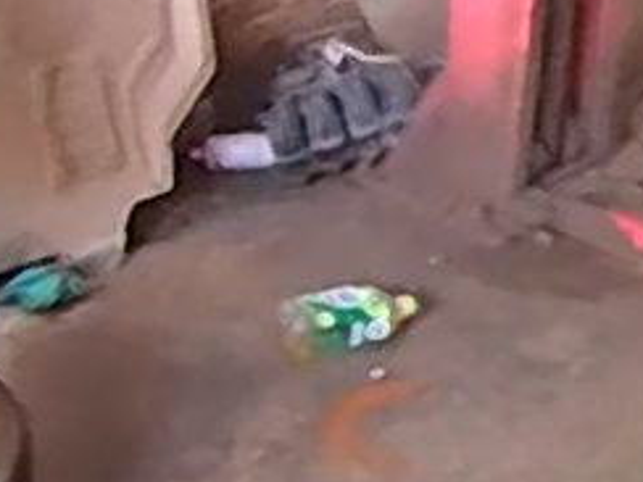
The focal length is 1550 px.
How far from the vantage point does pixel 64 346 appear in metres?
2.272

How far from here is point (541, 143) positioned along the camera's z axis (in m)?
2.835

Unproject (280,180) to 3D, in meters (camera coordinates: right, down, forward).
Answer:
(-0.073, -0.108, 2.760)

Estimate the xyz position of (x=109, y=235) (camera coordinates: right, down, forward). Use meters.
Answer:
(-0.347, -0.008, 2.518)

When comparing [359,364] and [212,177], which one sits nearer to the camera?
[359,364]

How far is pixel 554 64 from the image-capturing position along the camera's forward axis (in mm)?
2793

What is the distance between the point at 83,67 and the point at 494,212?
0.773 m

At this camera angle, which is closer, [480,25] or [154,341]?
[154,341]

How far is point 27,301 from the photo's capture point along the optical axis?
2.360 metres

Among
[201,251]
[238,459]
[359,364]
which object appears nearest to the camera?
[238,459]

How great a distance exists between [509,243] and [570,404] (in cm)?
48.3

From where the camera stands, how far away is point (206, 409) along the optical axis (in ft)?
7.045

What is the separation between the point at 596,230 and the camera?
2628mm

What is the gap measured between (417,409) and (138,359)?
414mm

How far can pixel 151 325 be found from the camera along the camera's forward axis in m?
2.330

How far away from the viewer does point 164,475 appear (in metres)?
2.000

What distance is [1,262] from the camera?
2.352m

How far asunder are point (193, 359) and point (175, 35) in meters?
0.679

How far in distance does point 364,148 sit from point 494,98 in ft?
0.814

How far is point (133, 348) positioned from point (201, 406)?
0.572ft

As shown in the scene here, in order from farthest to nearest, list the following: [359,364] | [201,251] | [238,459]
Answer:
[201,251], [359,364], [238,459]

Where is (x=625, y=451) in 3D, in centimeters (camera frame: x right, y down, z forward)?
(41.0, 28.4, 211.9)

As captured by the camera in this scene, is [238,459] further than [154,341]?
No
